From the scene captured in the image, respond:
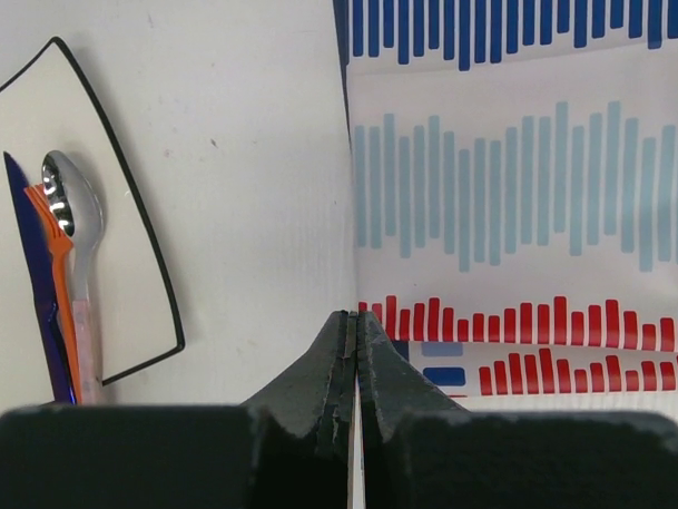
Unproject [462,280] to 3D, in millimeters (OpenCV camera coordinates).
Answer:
(69, 13, 265)

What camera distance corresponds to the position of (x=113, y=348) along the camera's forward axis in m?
0.350

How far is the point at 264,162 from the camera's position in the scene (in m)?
0.304

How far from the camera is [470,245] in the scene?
0.264 meters

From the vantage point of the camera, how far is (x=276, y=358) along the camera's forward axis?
31.1 centimetres

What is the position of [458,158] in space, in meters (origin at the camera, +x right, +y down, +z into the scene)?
(0.066, -0.053, 0.263)

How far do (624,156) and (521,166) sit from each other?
0.049 m

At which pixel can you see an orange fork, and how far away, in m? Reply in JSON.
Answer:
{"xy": [51, 225], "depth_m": 0.346}

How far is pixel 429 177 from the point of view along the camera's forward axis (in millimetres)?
269

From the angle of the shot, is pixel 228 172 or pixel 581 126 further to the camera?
pixel 228 172

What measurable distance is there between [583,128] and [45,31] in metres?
0.356

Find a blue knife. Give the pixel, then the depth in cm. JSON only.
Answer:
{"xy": [23, 214], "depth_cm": 35.9}

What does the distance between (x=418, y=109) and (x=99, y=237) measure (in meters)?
0.231

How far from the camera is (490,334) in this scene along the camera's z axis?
26.1 centimetres

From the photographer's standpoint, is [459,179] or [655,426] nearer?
[655,426]

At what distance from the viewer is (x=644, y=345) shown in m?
0.237

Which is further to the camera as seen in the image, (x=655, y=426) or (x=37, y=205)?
(x=37, y=205)

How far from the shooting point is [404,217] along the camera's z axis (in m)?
0.274

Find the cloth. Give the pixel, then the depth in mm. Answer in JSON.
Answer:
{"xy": [575, 180], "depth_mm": 245}

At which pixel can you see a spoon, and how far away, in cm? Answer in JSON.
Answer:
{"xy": [74, 203], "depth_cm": 32.9}

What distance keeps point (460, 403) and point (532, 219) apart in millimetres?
108
